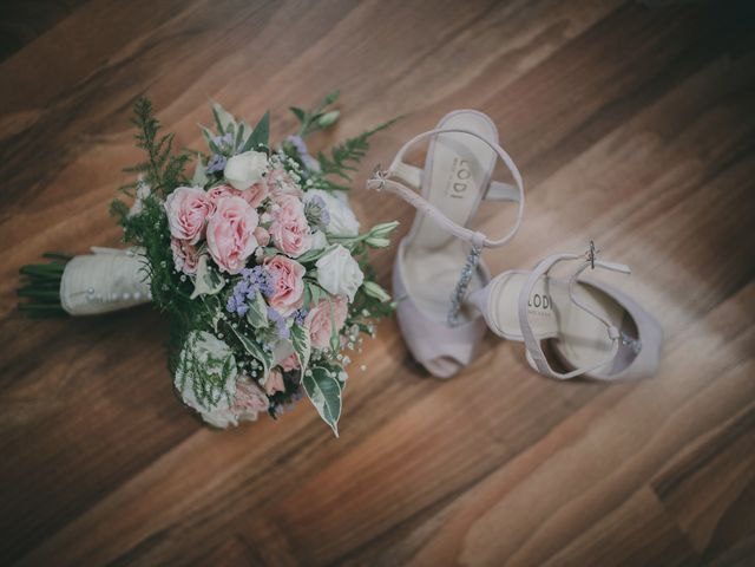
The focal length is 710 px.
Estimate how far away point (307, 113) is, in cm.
65.9
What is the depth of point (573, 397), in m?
0.673
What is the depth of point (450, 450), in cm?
66.7
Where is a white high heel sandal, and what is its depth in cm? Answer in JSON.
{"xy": [447, 238], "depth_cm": 65.2}
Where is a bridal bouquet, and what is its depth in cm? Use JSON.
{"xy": [238, 265], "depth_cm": 45.5}
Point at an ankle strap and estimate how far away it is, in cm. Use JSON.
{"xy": [437, 213], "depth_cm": 54.5}
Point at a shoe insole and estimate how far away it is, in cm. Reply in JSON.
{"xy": [458, 203], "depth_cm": 63.1}
